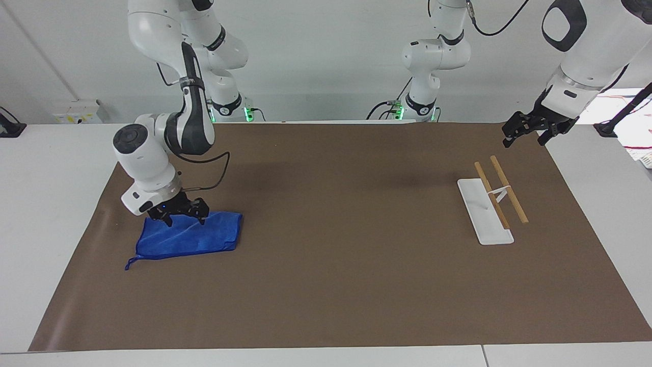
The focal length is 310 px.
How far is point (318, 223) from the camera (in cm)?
98.5
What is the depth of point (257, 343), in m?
0.785
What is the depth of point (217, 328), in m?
0.803
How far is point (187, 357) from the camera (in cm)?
76.6
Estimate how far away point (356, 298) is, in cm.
85.3
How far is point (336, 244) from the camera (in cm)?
94.4
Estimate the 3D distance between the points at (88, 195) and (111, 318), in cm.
43.7
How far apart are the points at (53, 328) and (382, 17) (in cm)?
170.3
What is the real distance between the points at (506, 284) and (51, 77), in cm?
232.5
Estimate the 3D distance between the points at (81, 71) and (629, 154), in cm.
257.9
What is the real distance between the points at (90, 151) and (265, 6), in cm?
97.7
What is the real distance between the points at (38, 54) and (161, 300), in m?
1.599
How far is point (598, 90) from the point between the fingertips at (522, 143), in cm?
21.1
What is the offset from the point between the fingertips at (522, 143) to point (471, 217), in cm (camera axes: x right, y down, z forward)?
-1.8, 20.6, 23.1
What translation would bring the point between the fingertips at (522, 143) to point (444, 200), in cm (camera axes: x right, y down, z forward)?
-8.9, 15.2, 27.2
